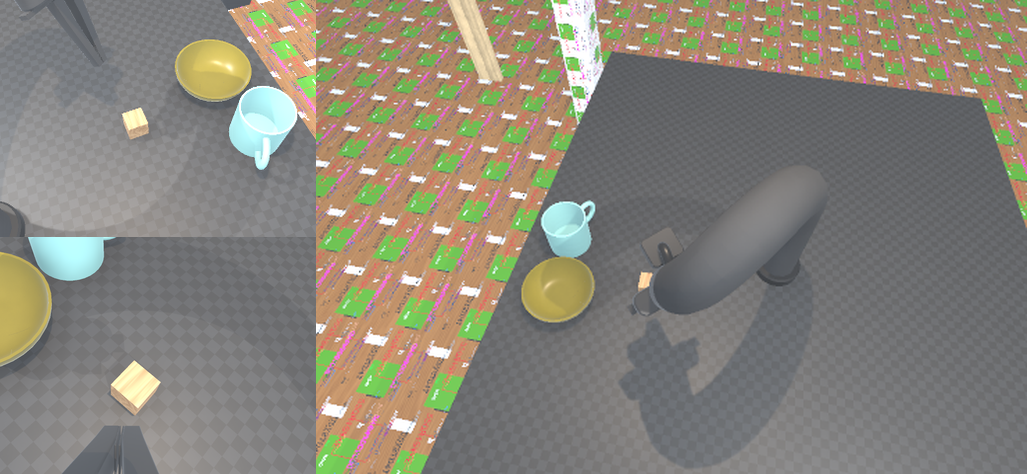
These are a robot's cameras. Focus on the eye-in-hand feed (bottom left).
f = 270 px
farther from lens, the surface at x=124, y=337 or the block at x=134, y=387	the surface at x=124, y=337
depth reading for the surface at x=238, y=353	31.8 cm
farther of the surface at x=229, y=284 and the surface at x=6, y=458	the surface at x=229, y=284
